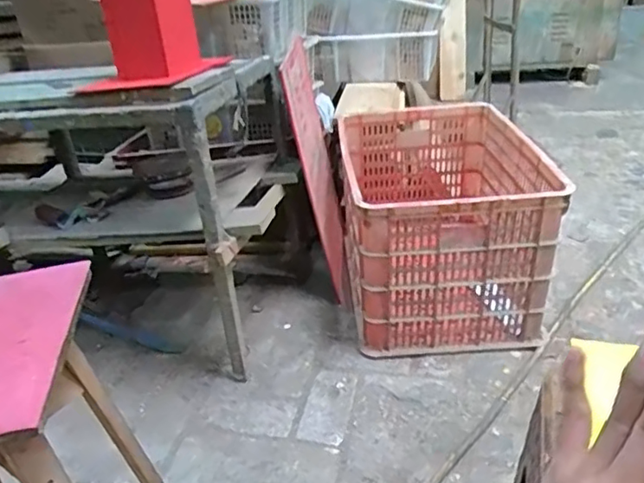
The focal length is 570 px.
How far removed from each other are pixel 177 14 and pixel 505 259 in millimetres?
823

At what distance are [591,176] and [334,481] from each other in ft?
5.398

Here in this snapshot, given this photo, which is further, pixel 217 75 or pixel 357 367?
pixel 357 367

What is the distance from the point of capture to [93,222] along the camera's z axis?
4.200 ft

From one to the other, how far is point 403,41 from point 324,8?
0.300 meters

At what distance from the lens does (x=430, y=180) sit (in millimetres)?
1770

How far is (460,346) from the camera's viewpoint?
1.304m

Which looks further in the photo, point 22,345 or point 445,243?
point 445,243

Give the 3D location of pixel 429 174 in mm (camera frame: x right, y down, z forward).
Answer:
(328, -205, 1763)

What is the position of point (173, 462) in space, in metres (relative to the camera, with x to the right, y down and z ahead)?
(-0.281, 0.419, 1.078)

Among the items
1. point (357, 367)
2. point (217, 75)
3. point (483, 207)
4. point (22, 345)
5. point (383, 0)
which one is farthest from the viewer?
point (383, 0)

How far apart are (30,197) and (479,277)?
1.211m

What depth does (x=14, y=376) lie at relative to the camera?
0.564 meters

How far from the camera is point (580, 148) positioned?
2444 mm

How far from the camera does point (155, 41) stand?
105.9 cm

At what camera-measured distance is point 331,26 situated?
206.8 cm

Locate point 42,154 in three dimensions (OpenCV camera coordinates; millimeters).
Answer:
(-1238, -386, 2505)

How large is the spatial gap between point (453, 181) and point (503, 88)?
82.8 cm

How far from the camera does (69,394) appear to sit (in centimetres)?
75.1

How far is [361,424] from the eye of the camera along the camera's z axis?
113.2 cm

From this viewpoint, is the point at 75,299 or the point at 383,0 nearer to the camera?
the point at 75,299

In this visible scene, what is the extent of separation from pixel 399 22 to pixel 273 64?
851 mm

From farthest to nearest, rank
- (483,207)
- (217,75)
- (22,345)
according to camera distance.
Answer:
1. (483,207)
2. (217,75)
3. (22,345)
